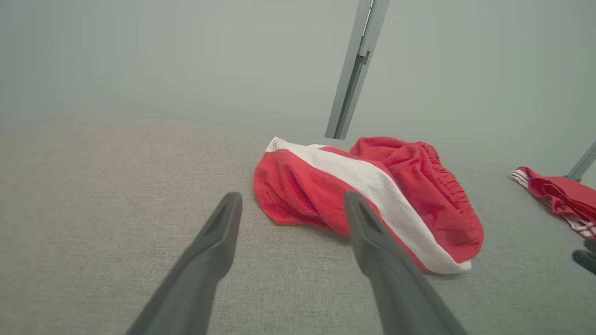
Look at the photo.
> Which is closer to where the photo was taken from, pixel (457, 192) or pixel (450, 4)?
Pixel (457, 192)
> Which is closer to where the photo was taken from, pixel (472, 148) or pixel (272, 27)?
Pixel (272, 27)
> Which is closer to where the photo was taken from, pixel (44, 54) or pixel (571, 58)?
Pixel (44, 54)
